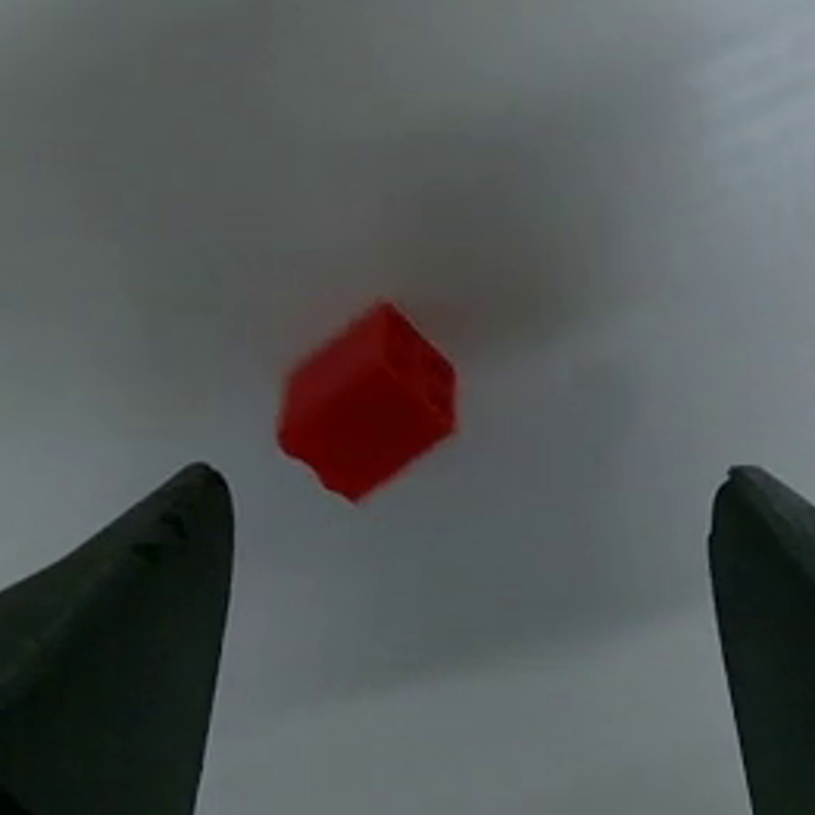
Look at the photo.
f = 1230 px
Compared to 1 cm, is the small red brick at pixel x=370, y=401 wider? yep
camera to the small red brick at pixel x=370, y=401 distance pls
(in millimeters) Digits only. 165
